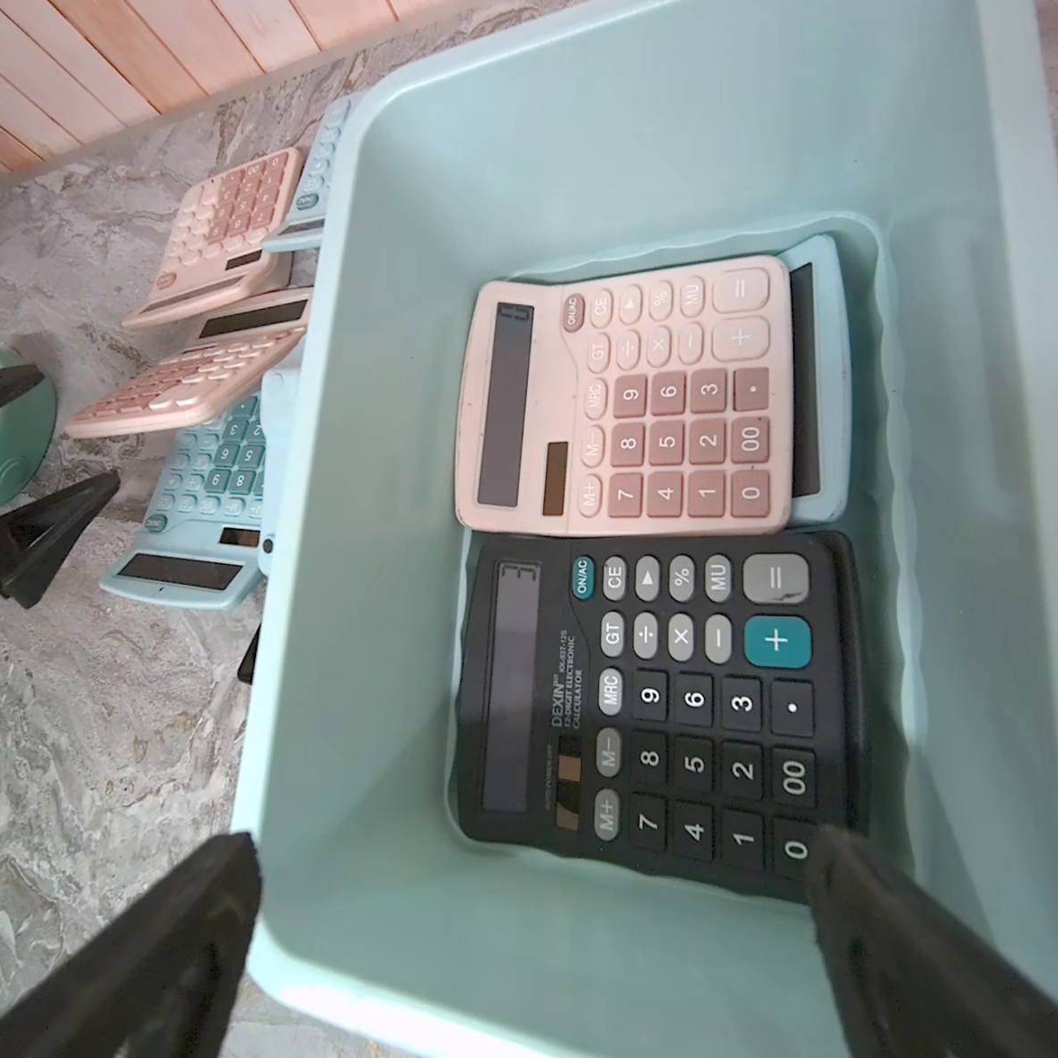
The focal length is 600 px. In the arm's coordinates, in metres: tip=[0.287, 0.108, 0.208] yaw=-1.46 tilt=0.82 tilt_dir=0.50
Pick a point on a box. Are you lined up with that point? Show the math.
Box: at (1017, 457)
Going straight down, the gripper lands at: (688, 774)
Gap right in the picture ≈ 0.092 m
Gap up in the picture ≈ 0.074 m
Picture right, in the arm's axes = (cos(yaw), sin(yaw)) = (cos(-1.46), sin(-1.46)) = (0.111, -0.994)
Picture up, in the arm's axes = (-sin(yaw), cos(yaw)) = (0.994, 0.111)
Move = gap right * picture right + gap up * picture up = 0.092 * (0.111, -0.994) + 0.074 * (0.994, 0.111) = (0.084, -0.083) m
Target = tip + move = (0.287, 0.108) + (0.084, -0.083) = (0.371, 0.025) m
Distance to move = sqrt(0.084^2 + (-0.083)^2) = 0.118 m
Lined up (within 0.02 m)? 0.118 >= 0.02, so no
